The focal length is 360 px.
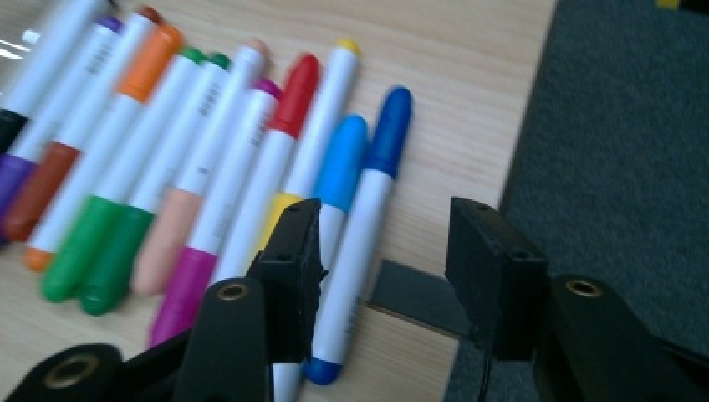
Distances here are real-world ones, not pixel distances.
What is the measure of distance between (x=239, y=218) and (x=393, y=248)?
0.070m

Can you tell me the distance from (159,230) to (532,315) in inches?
5.74

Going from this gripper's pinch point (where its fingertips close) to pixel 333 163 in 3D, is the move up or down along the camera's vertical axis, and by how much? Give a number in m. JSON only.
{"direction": "up", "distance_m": 0.023}

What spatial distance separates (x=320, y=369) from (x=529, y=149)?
0.863 metres

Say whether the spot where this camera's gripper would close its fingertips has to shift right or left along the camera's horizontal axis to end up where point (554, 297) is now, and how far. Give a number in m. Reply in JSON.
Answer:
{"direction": "right", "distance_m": 0.028}

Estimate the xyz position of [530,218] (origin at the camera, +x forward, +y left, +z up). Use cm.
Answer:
(81.2, -39.7, -4.0)

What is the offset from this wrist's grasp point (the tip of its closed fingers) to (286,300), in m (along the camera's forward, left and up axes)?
(-0.040, 0.022, -0.013)

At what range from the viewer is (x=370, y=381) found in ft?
0.489

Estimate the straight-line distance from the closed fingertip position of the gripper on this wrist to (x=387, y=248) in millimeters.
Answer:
56

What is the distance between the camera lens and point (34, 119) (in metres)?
0.180

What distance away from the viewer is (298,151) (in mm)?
169

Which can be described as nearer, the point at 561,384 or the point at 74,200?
the point at 561,384

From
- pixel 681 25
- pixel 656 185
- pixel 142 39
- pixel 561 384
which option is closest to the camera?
pixel 561 384

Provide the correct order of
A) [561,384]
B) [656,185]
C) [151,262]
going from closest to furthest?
1. [561,384]
2. [151,262]
3. [656,185]

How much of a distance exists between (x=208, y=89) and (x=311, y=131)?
0.058 m

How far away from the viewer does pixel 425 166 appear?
0.581 ft

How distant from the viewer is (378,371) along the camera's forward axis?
150 mm

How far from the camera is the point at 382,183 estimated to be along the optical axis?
163mm

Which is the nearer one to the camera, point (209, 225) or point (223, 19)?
point (209, 225)

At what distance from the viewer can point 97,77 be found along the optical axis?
0.605ft

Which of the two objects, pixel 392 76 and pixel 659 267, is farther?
pixel 659 267

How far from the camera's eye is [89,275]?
0.498 feet

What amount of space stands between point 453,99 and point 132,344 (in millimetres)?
189

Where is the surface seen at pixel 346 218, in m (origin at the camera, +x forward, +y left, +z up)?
(0.161, 0.003, -0.008)

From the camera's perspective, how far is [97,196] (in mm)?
161

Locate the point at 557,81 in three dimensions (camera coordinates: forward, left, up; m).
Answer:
(0.920, -0.519, 0.304)

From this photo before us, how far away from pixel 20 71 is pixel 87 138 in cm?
7.2
